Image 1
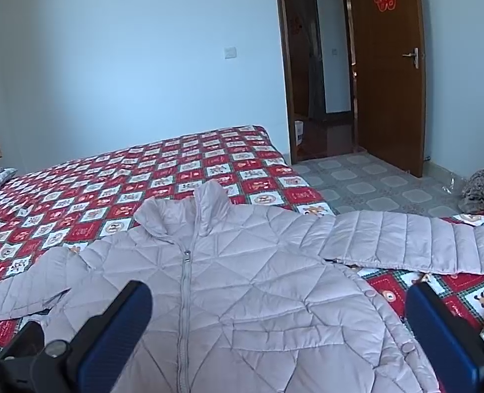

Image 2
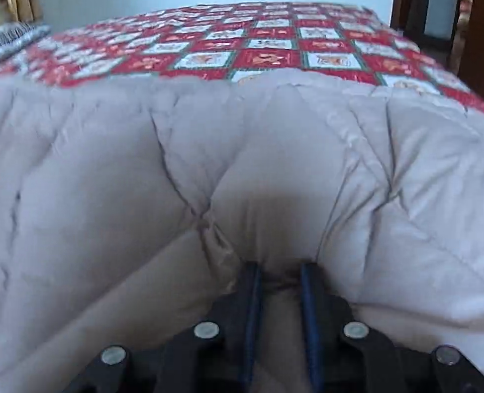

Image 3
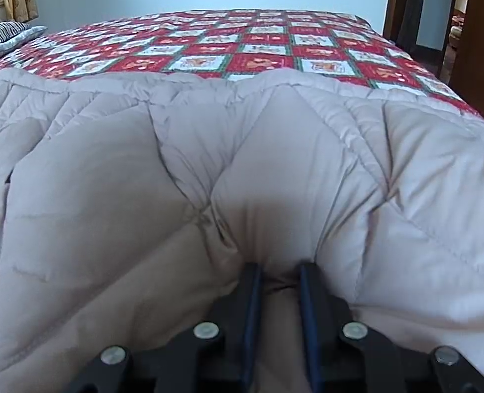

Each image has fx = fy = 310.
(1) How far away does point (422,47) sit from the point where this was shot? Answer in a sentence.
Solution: Its depth is about 3.1 m.
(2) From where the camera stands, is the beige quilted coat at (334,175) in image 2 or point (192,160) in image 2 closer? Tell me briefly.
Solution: Looks like the beige quilted coat at (334,175) in image 2.
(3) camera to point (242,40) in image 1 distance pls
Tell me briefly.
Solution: Depth: 2.2 m.
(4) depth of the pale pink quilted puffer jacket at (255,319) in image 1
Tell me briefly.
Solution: Approximately 0.4 m.
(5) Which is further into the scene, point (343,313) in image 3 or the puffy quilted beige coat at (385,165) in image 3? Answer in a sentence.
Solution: The puffy quilted beige coat at (385,165) in image 3 is the more distant one.
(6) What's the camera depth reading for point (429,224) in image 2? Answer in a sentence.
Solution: That's 0.1 m.
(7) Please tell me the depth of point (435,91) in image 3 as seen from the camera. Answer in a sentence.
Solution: It's 0.4 m away.
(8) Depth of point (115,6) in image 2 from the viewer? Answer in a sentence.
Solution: It's 1.7 m away.
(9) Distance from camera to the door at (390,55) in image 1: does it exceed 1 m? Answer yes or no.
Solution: yes
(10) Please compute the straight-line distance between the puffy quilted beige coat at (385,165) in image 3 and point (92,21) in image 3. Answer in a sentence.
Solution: I get 2.4 m.
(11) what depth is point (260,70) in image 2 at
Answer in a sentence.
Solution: I'd say 0.4 m.
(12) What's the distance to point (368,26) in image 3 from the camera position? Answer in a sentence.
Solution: It's about 0.8 m away.
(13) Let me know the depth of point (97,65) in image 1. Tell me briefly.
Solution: About 2.1 m.
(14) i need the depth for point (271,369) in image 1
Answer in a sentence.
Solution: I'd estimate 0.3 m.
